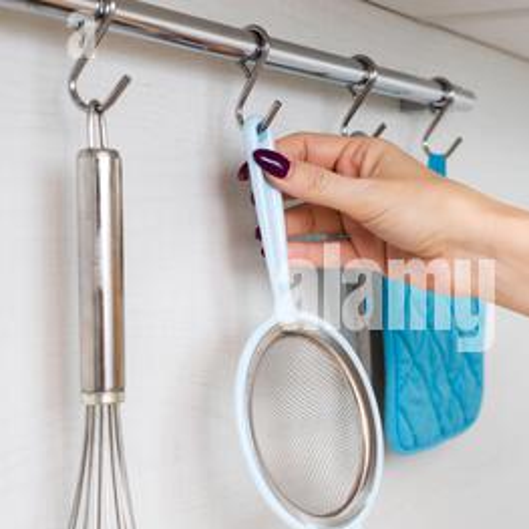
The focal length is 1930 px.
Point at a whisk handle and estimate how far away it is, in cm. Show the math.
Pixel: (101, 276)
Opposite edges: (99, 147), (103, 403)
Size in pixels = √((103 − 99)² + (403 − 147)²) = 256 px
True size ≈ 10.4 cm
Depth = focal length × true size / size in pixels = 1930 × 10.4 / 256 = 78.4 cm
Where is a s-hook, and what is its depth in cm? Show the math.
Pixel: (254, 77)
Opposite edges: (256, 25), (260, 129)
Size in pixels = √((260 − 256)² + (129 − 25)²) = 104 px
True size ≈ 4.7 cm
Depth = focal length × true size / size in pixels = 1930 × 4.7 / 104 = 87.2 cm
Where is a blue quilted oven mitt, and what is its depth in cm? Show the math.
Pixel: (429, 363)
Opposite edges: (427, 449), (435, 155)
Size in pixels = √((435 − 427)² + (449 − 155)²) = 294 px
True size ≈ 16.0 cm
Depth = focal length × true size / size in pixels = 1930 × 16.0 / 294 = 105.0 cm
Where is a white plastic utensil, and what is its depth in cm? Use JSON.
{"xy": [304, 399], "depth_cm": 90.7}
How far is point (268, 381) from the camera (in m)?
0.89
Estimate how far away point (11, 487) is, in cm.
80.8
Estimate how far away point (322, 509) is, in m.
0.90
